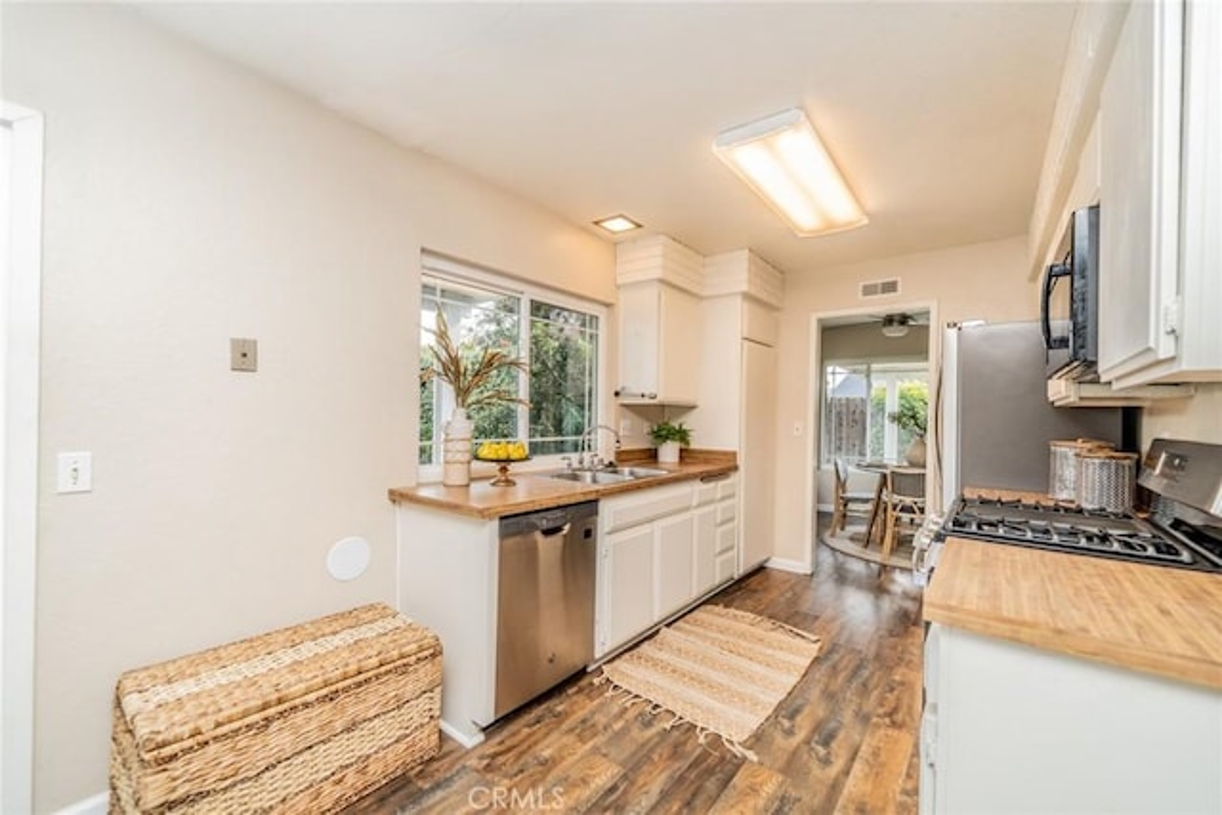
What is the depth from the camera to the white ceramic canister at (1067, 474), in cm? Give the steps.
Opposite edges: (1048, 447), (1112, 447)
True size across the line of sight ~ 26.1 cm
Size in pixels = 1112 - 1048 = 64 px
Focal length ~ 520 px
Depth = focal length * true size / size in pixels = 520 * 26.1 / 64 = 212.1 cm
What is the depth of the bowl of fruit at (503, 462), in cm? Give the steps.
Opposite edges: (474, 457), (530, 457)
True size across the line of sight ~ 28.2 cm
Size in pixels = 530 - 474 = 56 px
Depth = focal length * true size / size in pixels = 520 * 28.2 / 56 = 261.9 cm
